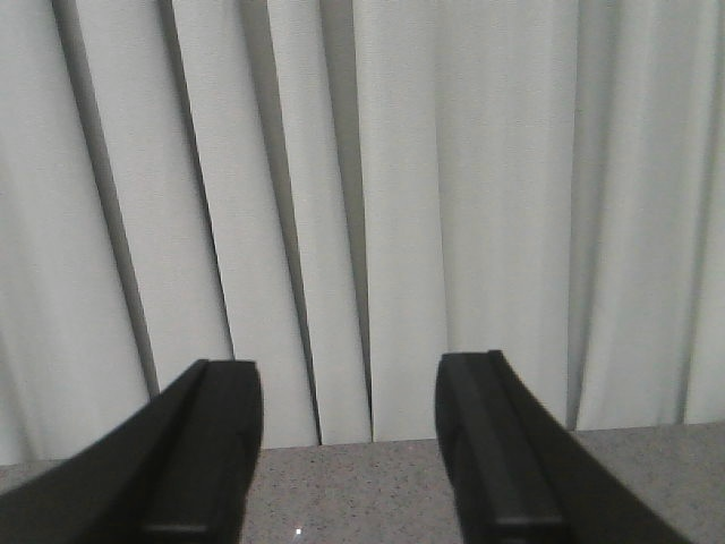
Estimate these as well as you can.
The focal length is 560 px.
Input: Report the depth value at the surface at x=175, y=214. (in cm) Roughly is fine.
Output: about 57 cm
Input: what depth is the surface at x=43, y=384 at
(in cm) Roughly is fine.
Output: about 66 cm
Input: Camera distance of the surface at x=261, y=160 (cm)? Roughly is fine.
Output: about 56 cm
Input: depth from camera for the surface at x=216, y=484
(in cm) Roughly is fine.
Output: about 7 cm
